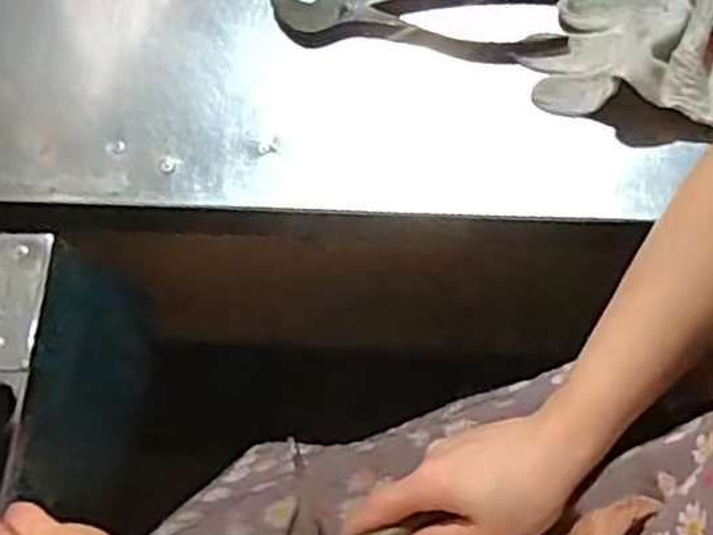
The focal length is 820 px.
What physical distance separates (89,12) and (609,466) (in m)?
0.479

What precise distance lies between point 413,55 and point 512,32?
0.068m

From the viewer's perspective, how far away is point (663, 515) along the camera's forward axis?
354 millimetres

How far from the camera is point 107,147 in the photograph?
57.5 cm

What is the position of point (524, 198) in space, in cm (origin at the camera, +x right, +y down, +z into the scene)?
(10.6, -4.3, 50.6)

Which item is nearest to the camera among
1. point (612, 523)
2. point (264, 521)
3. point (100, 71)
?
point (612, 523)

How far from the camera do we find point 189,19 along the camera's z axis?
605mm

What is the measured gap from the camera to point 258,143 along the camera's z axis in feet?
1.819

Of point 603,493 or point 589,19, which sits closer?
point 603,493

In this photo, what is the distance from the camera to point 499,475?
0.440m

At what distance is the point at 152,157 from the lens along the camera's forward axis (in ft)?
1.850

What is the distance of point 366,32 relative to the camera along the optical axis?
0.557 meters

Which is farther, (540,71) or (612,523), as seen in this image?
(540,71)

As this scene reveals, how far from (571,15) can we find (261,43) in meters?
0.214

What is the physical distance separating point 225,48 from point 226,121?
0.060m

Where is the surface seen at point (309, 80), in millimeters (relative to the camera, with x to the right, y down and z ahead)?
(-30, -127, 565)

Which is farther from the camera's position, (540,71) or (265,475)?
(265,475)

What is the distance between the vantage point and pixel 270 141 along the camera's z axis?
55.5 cm

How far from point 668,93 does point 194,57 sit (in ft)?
1.059

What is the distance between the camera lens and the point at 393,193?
52.4cm

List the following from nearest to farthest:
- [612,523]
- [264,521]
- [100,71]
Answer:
1. [612,523]
2. [264,521]
3. [100,71]

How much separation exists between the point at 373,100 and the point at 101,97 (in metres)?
0.188

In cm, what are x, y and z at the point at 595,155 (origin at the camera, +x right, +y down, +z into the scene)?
(15.1, -7.2, 50.5)
